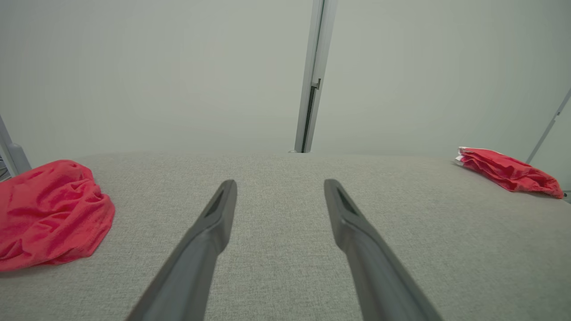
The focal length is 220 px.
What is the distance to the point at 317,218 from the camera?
0.948 feet

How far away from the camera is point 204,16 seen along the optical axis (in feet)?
1.937

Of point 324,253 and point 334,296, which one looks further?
point 324,253

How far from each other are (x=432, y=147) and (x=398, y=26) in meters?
0.492

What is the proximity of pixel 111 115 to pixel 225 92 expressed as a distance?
368mm

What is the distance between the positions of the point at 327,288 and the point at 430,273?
12.2 cm

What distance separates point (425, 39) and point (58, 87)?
1.146 meters

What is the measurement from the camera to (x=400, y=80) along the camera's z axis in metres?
0.742

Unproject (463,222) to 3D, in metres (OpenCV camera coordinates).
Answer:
(0.263, 0.078, 0.315)

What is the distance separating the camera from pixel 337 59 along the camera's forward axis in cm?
69.1

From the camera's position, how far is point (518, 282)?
23.3 cm

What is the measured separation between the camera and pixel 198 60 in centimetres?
64.0

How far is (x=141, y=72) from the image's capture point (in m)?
0.628

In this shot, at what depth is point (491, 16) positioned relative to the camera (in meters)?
0.672

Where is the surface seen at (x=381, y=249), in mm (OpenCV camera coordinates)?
(29, 24, 66)

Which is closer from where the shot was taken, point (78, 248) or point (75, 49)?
point (78, 248)

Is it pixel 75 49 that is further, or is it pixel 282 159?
pixel 75 49
